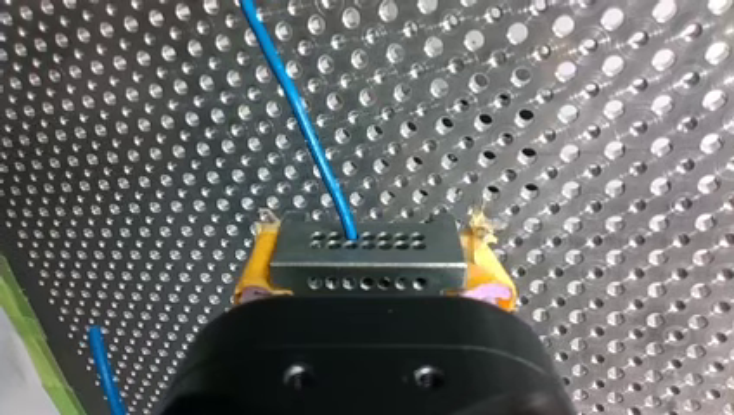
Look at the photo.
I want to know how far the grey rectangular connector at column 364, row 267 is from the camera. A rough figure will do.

11 centimeters.

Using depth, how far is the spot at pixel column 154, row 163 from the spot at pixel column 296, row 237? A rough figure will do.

27 centimeters.

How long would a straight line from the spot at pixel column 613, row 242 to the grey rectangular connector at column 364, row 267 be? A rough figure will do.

21 centimeters.

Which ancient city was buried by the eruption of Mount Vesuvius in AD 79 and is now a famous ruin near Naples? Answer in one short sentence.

The city was Pompeii.

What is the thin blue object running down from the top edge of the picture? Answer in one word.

Cable

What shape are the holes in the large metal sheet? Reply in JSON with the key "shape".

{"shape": "round"}

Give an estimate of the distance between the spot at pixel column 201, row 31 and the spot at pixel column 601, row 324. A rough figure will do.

28 centimeters.

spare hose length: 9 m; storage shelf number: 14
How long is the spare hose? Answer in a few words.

9 m

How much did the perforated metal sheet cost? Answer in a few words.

Can't tell from the photo.

